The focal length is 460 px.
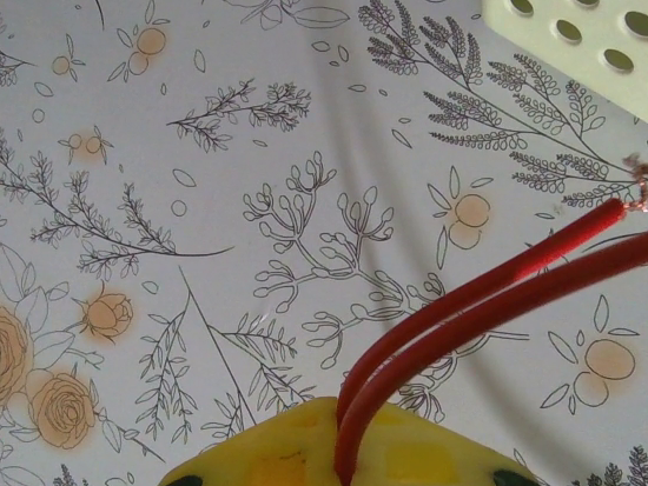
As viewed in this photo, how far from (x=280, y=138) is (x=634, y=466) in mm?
146

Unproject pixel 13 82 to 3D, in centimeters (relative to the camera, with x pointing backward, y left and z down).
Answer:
(-19.9, 13.1, -6.8)

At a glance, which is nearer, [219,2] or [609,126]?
[609,126]

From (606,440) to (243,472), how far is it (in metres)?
0.110

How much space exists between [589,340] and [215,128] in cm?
14.2

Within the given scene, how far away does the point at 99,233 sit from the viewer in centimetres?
17.7

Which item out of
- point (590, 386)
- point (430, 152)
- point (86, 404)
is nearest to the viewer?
point (590, 386)

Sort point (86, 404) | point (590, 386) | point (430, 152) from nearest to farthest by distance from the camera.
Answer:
1. point (590, 386)
2. point (430, 152)
3. point (86, 404)

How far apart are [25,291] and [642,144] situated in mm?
222

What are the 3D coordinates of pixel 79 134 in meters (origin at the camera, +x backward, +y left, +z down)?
(-0.186, 0.097, -0.043)

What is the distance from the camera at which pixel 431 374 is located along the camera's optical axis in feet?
0.453

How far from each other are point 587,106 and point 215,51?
13.0cm

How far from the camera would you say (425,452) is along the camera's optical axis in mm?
70

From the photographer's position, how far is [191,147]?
0.562ft

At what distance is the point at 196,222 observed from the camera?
0.546 feet

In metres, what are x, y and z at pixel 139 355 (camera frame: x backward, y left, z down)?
(-0.165, 0.066, 0.041)

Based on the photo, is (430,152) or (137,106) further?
(137,106)

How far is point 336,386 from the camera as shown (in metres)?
0.145

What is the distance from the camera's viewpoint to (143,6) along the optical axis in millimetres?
186

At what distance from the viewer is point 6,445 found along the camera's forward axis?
175 millimetres

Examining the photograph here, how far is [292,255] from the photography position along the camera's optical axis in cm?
15.5

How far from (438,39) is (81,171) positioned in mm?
142

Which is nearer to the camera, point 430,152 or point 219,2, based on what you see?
point 430,152
